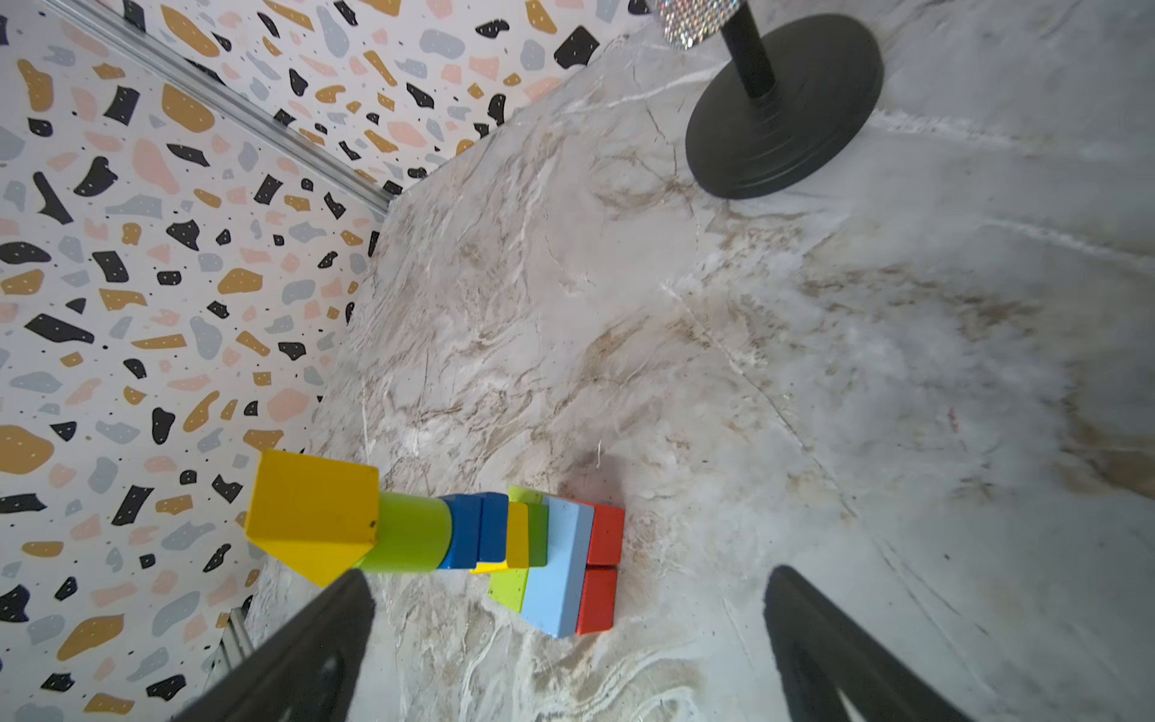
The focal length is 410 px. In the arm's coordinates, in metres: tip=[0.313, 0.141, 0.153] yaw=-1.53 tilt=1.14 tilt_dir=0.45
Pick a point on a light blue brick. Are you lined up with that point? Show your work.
Light blue brick: pixel (560, 562)
Spot straight below the gripper: (763, 595)
Offset right in the image ≈ -0.084 m
Offset up in the image ≈ 0.015 m
Image right, in the arm's axes = (cos(yaw), sin(yaw)) = (cos(-1.53), sin(-1.53)) = (0.041, -0.999)
Image up, in the arm's axes = (-sin(yaw), cos(yaw)) = (0.999, 0.041)
Move = offset right × image right + offset up × image up = -0.084 × (0.041, -0.999) + 0.015 × (0.999, 0.041) = (0.012, 0.085) m
New position = tip + move = (0.313, 0.141) + (0.012, 0.085) = (0.325, 0.226) m
Distance to move = √(0.012² + 0.085²) = 0.086 m
Lined up (within 0.02 m)? 0.086 ≥ 0.02, so no
